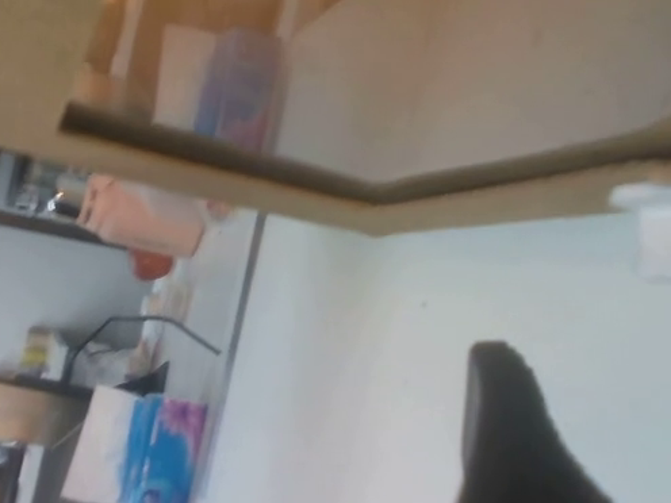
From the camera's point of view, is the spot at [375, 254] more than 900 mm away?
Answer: no
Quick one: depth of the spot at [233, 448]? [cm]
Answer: Maybe 83.8 cm.
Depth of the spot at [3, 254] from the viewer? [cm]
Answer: Looks like 322.9 cm.
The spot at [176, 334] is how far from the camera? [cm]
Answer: It's roughly 121.9 cm from the lens.
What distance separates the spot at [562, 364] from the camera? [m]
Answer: 0.395 m from the camera.
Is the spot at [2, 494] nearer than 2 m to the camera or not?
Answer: no
